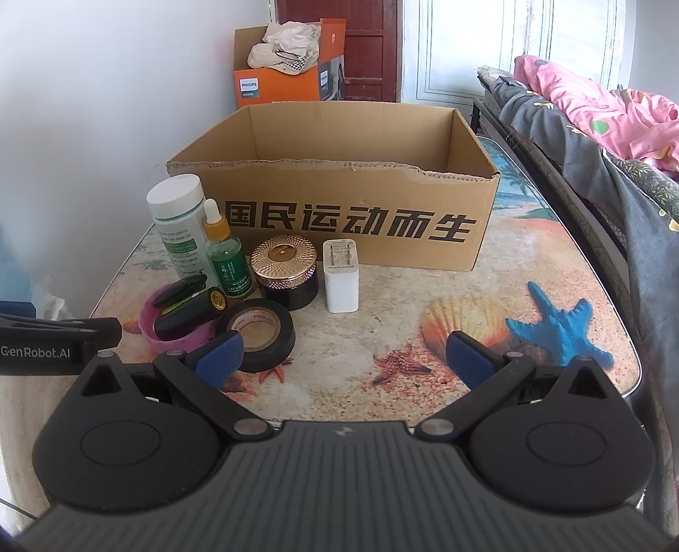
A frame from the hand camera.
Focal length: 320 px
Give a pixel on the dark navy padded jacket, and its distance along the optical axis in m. This photo doesn't show any dark navy padded jacket.
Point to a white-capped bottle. (178, 221)
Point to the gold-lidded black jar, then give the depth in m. (287, 272), 0.247 m
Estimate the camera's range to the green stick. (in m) No green stick in view, so I can't say.
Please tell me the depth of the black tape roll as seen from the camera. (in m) 0.253 m
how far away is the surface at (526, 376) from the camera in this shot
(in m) 0.072 m
